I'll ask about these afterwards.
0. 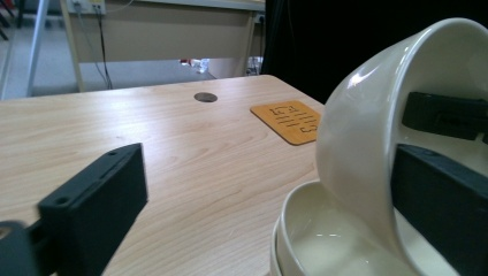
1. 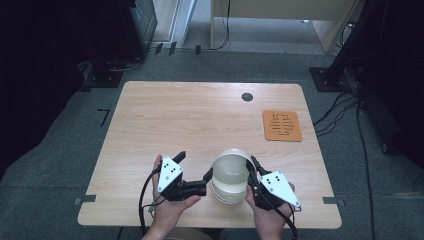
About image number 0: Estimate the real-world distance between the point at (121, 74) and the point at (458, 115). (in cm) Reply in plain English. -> Straight line: 237 cm.
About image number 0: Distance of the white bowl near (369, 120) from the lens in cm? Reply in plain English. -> 9 cm or so.
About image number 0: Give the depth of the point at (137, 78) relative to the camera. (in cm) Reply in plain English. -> Estimated at 211 cm.
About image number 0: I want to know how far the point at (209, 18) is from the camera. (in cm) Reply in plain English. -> About 167 cm.
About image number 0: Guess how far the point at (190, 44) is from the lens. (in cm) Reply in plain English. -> Its depth is about 169 cm.
